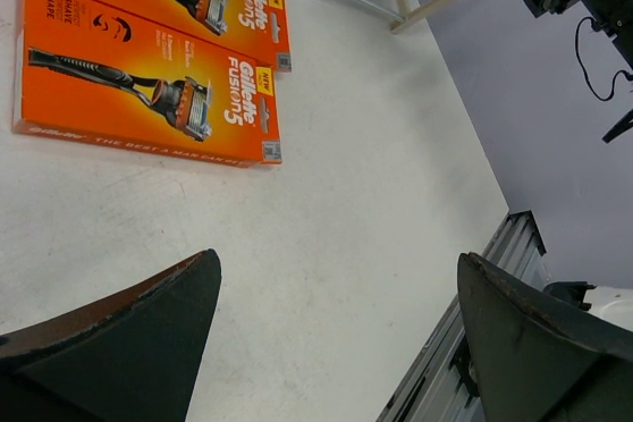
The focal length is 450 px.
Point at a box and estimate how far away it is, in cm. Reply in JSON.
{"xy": [109, 78], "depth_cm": 30.3}
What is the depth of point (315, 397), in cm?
39.9
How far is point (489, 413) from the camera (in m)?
0.114
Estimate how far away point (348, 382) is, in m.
0.432
